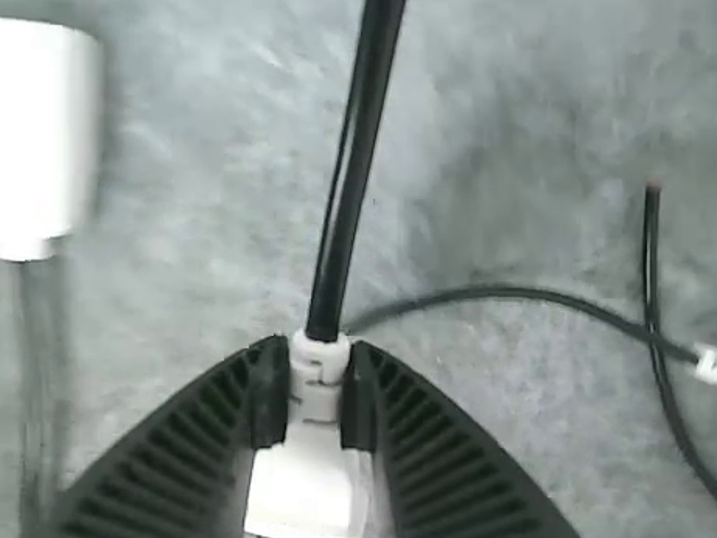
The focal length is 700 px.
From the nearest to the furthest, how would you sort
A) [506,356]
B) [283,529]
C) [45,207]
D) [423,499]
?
[423,499], [283,529], [45,207], [506,356]

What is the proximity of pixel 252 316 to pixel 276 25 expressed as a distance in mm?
78

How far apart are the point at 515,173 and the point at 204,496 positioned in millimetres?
126

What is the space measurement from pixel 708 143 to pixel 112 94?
0.156 m

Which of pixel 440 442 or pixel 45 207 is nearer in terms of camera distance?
pixel 440 442

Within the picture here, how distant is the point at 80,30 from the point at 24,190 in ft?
0.146

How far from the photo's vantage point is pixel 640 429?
20.2 centimetres

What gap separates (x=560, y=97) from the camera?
0.596ft

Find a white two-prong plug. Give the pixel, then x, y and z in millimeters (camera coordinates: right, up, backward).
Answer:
(305,490), at (-10, -42, -135)

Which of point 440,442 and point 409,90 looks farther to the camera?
point 409,90

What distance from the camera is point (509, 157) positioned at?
0.608 feet

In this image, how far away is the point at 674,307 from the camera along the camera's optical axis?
0.636ft

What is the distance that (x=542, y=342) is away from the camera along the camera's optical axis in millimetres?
197

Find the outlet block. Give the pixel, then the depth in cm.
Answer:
[11, 132], 16.8 cm

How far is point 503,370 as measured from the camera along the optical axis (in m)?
0.199

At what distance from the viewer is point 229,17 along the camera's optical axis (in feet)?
0.586

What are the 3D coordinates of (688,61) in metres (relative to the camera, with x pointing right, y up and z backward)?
(0.083, 0.053, -0.179)

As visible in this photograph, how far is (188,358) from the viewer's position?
0.200 meters

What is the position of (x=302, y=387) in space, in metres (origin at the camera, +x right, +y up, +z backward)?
(-0.010, -0.021, -0.126)
